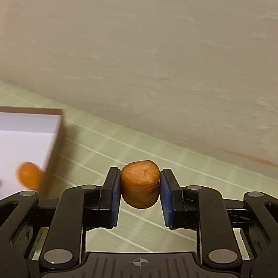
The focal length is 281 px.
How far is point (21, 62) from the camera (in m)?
0.521
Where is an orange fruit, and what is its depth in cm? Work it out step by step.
Location: (140, 183)
Opposite edges: (140, 160), (140, 209)
Apparent size = 209 − 160 = 49 px
Physical size ≈ 2.3 cm
Distance from the camera = focal length × physical size ÷ apparent size = 281 × 2.3 ÷ 49 = 13.2 cm
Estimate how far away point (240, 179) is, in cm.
34.8
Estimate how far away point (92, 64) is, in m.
0.440
